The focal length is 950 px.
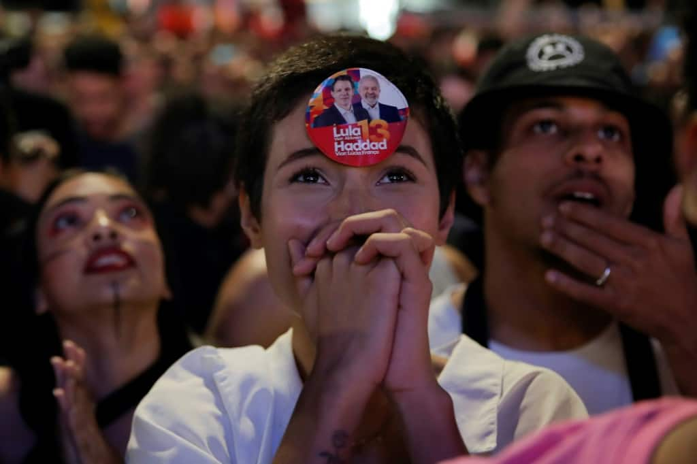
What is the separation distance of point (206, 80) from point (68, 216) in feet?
15.2

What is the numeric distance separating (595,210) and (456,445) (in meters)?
0.97

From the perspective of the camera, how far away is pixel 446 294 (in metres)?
2.63

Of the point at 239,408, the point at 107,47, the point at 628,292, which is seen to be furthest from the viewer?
the point at 107,47

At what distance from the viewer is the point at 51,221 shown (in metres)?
2.59

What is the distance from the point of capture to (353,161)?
1.66 m

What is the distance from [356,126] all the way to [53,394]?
1.24 m

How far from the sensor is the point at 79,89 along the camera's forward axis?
539 cm

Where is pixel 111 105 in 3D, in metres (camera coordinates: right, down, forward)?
(-1.34, -0.72, 5.39)

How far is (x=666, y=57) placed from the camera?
6.62 meters

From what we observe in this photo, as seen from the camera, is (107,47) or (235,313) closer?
(235,313)

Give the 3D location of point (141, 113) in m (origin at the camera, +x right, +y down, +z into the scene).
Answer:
(-1.42, -0.81, 6.55)

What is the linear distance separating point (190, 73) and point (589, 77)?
533 cm

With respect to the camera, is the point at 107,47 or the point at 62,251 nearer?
the point at 62,251

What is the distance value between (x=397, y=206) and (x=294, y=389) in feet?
1.30

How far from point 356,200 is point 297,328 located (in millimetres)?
333

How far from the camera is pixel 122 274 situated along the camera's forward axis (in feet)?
8.12

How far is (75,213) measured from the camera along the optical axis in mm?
2588

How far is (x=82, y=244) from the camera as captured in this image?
2.49 m

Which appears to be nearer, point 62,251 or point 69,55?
point 62,251

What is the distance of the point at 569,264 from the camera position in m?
2.45

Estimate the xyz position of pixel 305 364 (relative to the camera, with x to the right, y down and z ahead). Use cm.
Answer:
(-8, 25, 183)

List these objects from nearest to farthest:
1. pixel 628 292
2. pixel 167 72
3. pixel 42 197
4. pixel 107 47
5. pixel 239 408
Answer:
pixel 239 408 < pixel 628 292 < pixel 42 197 < pixel 107 47 < pixel 167 72
